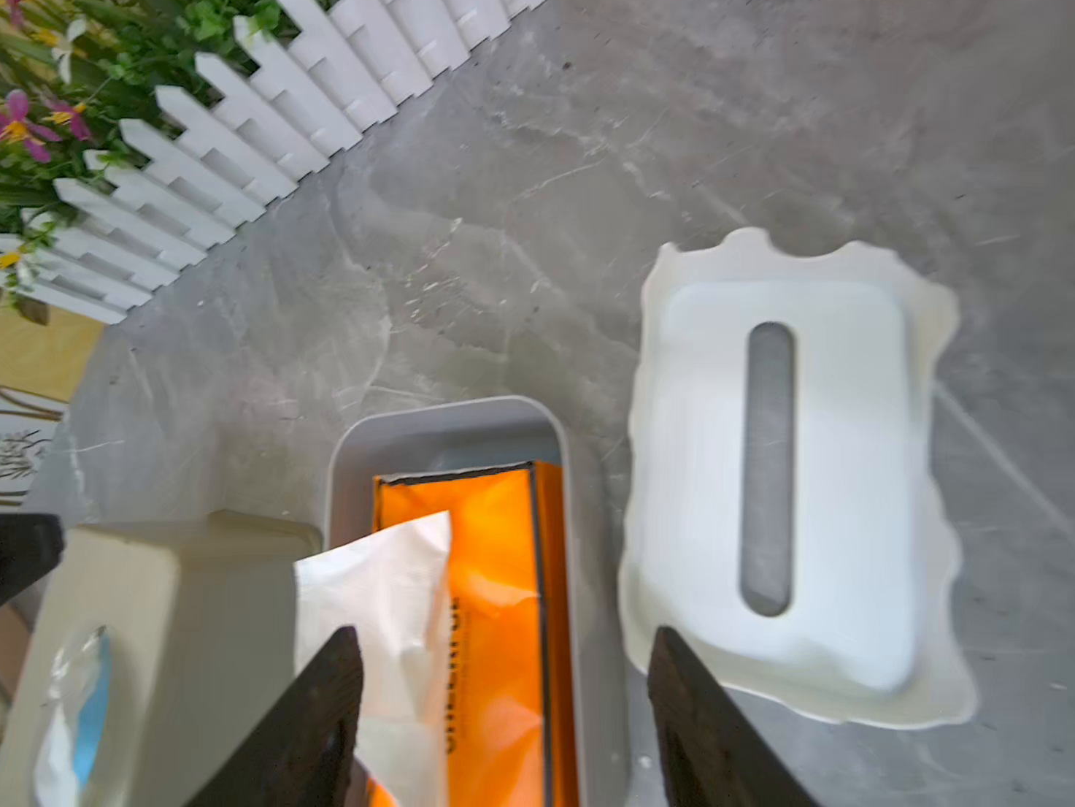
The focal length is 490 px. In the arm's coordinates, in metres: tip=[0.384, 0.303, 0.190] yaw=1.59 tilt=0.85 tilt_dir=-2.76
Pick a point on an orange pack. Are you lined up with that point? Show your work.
Orange pack: pixel (509, 723)
Going straight down, the gripper lands at: (632, 584)
Gap right in the image ≈ -0.039 m
Gap up in the image ≈ -0.043 m
Image right, in the arm's axes = (cos(yaw), sin(yaw)) = (cos(1.59), sin(1.59)) = (-0.019, 1.000)
Image up, in the arm's axes = (-sin(yaw), cos(yaw)) = (-1.000, -0.019)
Move = gap right × image right + gap up × image up = -0.039 × (-0.019, 1.000) + (-0.043) × (-1.000, -0.019) = (0.044, -0.038) m
Target = tip + move = (0.384, 0.303) + (0.044, -0.038) = (0.428, 0.265) m
Distance to move = √(0.044² + (-0.038)²) = 0.058 m
Lined up (within 0.02 m)? 0.058 ≥ 0.02, so no
